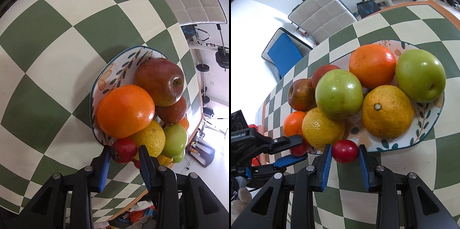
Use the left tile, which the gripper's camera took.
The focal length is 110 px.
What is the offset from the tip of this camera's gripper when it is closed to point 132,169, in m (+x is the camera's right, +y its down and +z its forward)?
(0.029, 0.091, 0.104)

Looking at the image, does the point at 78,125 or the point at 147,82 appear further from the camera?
the point at 78,125

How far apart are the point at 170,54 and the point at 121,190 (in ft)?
1.173

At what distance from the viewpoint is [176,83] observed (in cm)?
10.2

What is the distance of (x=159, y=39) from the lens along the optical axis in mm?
144

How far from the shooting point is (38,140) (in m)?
0.113

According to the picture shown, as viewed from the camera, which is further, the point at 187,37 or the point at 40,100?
the point at 187,37

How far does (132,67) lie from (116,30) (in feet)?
0.191

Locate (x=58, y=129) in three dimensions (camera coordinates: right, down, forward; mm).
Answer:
(-71, 17, 123)

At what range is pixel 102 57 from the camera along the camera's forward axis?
0.392 ft

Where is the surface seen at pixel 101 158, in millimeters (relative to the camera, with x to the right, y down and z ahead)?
(-12, 38, 89)

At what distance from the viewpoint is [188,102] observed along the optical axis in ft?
0.841

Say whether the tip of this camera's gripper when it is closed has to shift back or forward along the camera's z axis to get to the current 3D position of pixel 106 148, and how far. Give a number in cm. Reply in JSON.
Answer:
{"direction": "back", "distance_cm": 2.3}

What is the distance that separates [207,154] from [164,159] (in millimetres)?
2102

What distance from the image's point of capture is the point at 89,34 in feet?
0.330

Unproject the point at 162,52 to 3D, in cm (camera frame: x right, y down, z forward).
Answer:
(8.3, -11.2, 15.8)

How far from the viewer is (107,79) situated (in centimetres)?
11.0

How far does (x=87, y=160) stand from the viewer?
16.0 centimetres

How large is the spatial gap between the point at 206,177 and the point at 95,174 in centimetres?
226.0

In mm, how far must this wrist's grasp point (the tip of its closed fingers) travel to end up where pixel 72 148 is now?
73

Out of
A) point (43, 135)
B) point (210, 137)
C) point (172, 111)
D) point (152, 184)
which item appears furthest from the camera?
point (210, 137)

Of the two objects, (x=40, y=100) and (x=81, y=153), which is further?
(x=81, y=153)

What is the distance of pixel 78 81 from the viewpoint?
11.7 centimetres

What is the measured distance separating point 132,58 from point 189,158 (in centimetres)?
225.4

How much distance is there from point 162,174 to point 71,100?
0.119m

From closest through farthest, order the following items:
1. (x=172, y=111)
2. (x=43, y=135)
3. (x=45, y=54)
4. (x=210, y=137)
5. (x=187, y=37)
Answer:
(x=45, y=54)
(x=43, y=135)
(x=172, y=111)
(x=187, y=37)
(x=210, y=137)

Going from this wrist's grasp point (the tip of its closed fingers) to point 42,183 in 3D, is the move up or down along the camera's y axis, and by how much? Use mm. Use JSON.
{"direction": "down", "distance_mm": 78}
